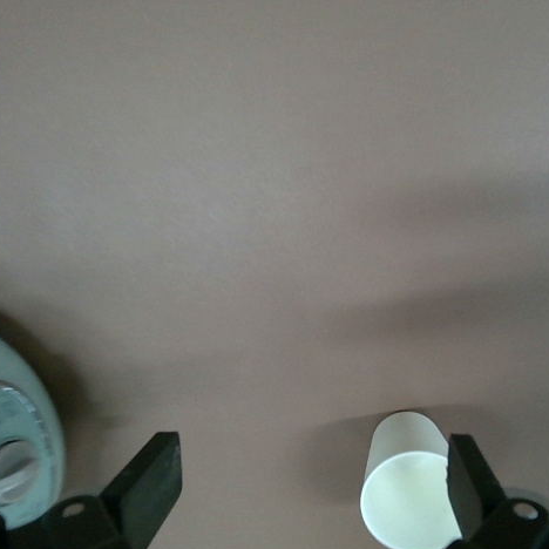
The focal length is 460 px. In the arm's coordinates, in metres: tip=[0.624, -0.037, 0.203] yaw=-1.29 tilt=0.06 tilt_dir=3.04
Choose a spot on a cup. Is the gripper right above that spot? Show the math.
Cup: pixel (405, 505)
Where the gripper would land: (335, 327)
Error right in the image ≈ 0.053 m
Error up in the image ≈ -0.132 m
Image right, in the arm's axes = (cos(yaw), sin(yaw)) = (cos(-1.29), sin(-1.29)) = (0.277, -0.961)
Image up, in the arm's axes = (-sin(yaw), cos(yaw)) = (0.961, 0.277)
Move = error right × image right + error up × image up = 0.053 × (0.277, -0.961) + (-0.132) × (0.961, 0.277) = (-0.112, -0.087) m
Goal = tip + move = (0.624, -0.037) + (-0.112, -0.087) = (0.512, -0.124) m
Length of the move = √((-0.112)² + (-0.087)²) = 0.142 m
Lined up (within 0.02 m)? 0.142 ≥ 0.02, so no
